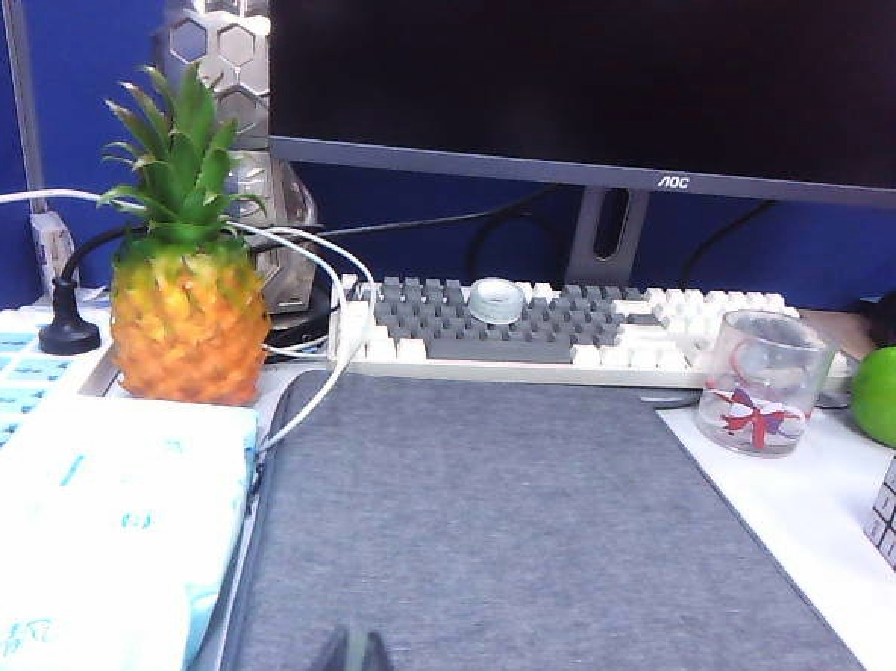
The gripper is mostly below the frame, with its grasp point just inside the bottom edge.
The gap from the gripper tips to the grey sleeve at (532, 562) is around 26.3cm.
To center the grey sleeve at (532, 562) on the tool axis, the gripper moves 6.2cm to the right and 17.3cm down.
